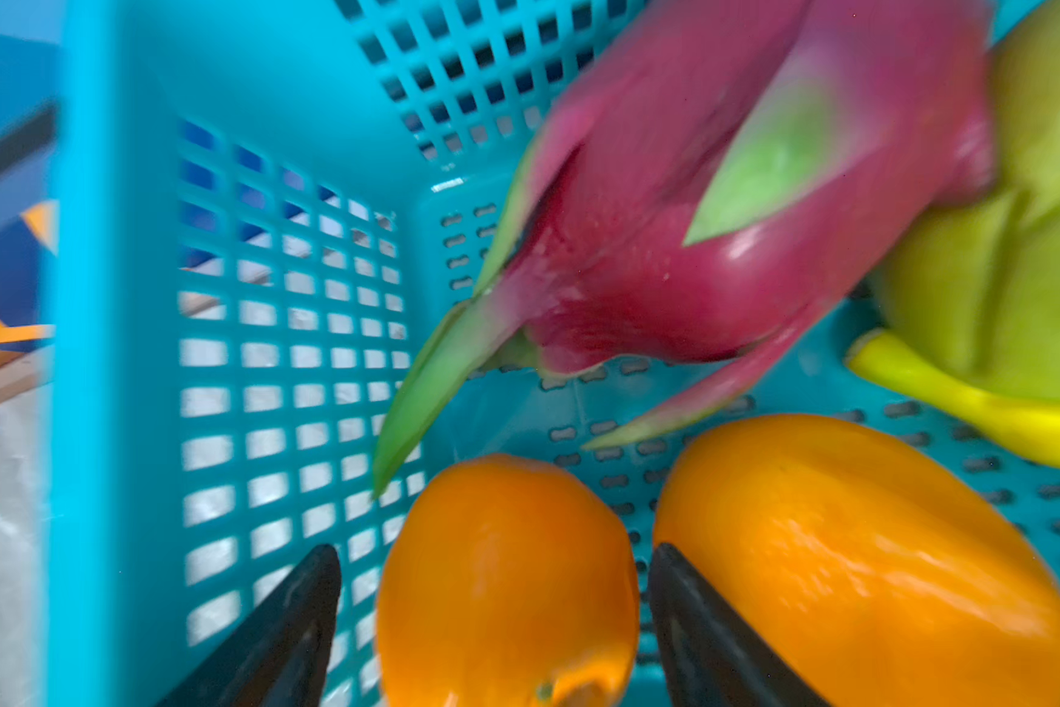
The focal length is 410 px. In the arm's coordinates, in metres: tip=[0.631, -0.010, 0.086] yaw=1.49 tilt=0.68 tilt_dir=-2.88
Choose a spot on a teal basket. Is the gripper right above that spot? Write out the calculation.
Teal basket: at (112, 294)
Spot straight below the gripper: (488, 564)
Gap right in the image: about -0.066 m
Gap up in the image: about 0.055 m
Image right, in the arm's axes = (cos(yaw), sin(yaw)) = (cos(1.49), sin(1.49)) = (0.081, 0.997)
Image up, in the arm's axes = (-sin(yaw), cos(yaw)) = (-0.997, 0.081)
Move = gap right * image right + gap up * image up = -0.066 * (0.081, 0.997) + 0.055 * (-0.997, 0.081) = (-0.060, -0.061) m
New position = tip + move = (0.631, -0.010) + (-0.060, -0.061) = (0.571, -0.071) m
Distance to move = sqrt((-0.060)^2 + (-0.061)^2) = 0.086 m
Lined up (within 0.02 m)? 0.086 >= 0.02, so no
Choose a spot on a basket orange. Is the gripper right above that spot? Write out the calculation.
Basket orange: at (503, 584)
Spot straight below the gripper: (488, 564)
Gap right in the image: about 0.005 m
Gap up in the image: about -0.001 m
Image right, in the arm's axes = (cos(yaw), sin(yaw)) = (cos(1.49), sin(1.49)) = (0.081, 0.997)
Image up, in the arm's axes = (-sin(yaw), cos(yaw)) = (-0.997, 0.081)
Move = gap right * image right + gap up * image up = 0.005 * (0.081, 0.997) + (-0.001) * (-0.997, 0.081) = (0.001, 0.005) m
New position = tip + move = (0.631, -0.010) + (0.001, 0.005) = (0.632, -0.005) m
Distance to move = sqrt(0.001^2 + 0.005^2) = 0.005 m
Lined up (within 0.02 m)? 0.005 < 0.02, so yes
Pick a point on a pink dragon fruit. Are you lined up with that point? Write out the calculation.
Pink dragon fruit: at (713, 198)
Spot straight below the gripper: (488, 564)
Gap right in the image: about 0.049 m
Gap up in the image: about 0.069 m
Image right, in the arm's axes = (cos(yaw), sin(yaw)) = (cos(1.49), sin(1.49)) = (0.081, 0.997)
Image up, in the arm's axes = (-sin(yaw), cos(yaw)) = (-0.997, 0.081)
Move = gap right * image right + gap up * image up = 0.049 * (0.081, 0.997) + 0.069 * (-0.997, 0.081) = (-0.065, 0.054) m
New position = tip + move = (0.631, -0.010) + (-0.065, 0.054) = (0.566, 0.044) m
Distance to move = sqrt((-0.065)^2 + 0.054^2) = 0.085 m
Lined up (within 0.02 m)? 0.085 >= 0.02, so no
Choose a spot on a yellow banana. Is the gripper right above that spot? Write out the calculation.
Yellow banana: at (963, 414)
Spot straight below the gripper: (488, 564)
Gap right in the image: about 0.123 m
Gap up in the image: about 0.031 m
Image right, in the arm's axes = (cos(yaw), sin(yaw)) = (cos(1.49), sin(1.49)) = (0.081, 0.997)
Image up, in the arm's axes = (-sin(yaw), cos(yaw)) = (-0.997, 0.081)
Move = gap right * image right + gap up * image up = 0.123 * (0.081, 0.997) + 0.031 * (-0.997, 0.081) = (-0.021, 0.125) m
New position = tip + move = (0.631, -0.010) + (-0.021, 0.125) = (0.610, 0.115) m
Distance to move = sqrt((-0.021)^2 + 0.125^2) = 0.127 m
Lined up (within 0.02 m)? 0.127 >= 0.02, so no
